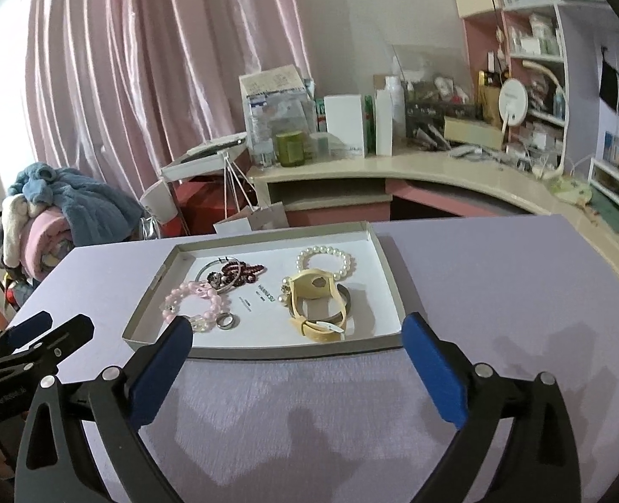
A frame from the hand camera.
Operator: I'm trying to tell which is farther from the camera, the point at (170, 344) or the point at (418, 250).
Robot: The point at (418, 250)
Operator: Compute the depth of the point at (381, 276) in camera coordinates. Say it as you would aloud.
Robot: Thirty-one centimetres
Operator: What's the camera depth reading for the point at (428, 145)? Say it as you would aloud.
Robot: Seventy-five centimetres
